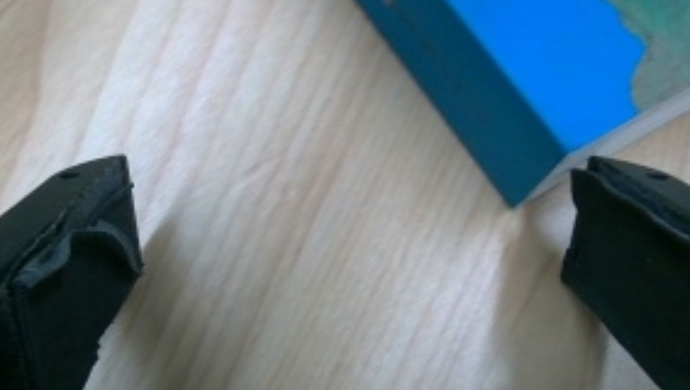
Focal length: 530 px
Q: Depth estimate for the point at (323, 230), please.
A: About 101 mm from the camera.
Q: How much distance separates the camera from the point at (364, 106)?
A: Estimated at 112 mm.
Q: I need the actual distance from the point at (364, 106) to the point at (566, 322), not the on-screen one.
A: ~57 mm
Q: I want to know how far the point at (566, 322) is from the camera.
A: Maybe 97 mm.
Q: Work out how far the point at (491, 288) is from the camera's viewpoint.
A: Depth: 99 mm.
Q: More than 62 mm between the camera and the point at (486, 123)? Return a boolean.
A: true
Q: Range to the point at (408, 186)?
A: It's about 106 mm away.
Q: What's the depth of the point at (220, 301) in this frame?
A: 95 mm.
